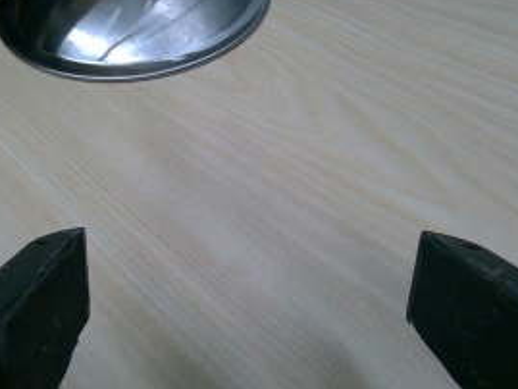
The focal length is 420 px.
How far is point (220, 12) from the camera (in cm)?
21.1
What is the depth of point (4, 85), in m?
0.19
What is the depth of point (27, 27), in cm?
21.0
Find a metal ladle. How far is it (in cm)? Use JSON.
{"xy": [93, 33], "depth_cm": 20.4}
